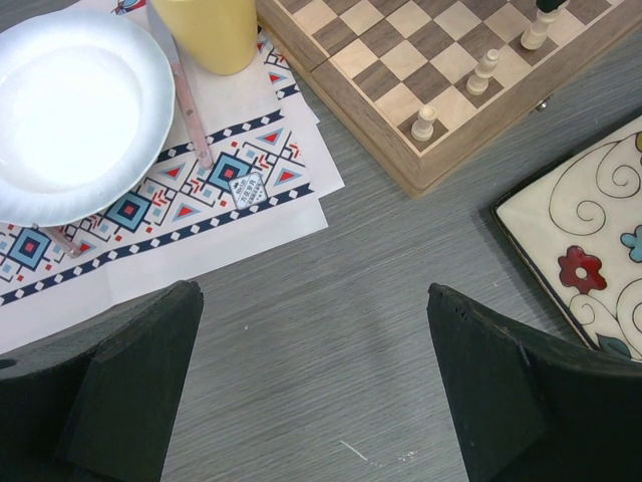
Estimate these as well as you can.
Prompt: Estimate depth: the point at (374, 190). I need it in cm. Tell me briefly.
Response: Roughly 33.9 centimetres.

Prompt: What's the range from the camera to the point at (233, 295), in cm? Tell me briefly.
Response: Looks like 32.8 centimetres.

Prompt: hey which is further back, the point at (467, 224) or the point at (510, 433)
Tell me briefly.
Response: That's the point at (467, 224).

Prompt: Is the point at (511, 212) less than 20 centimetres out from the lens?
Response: No.

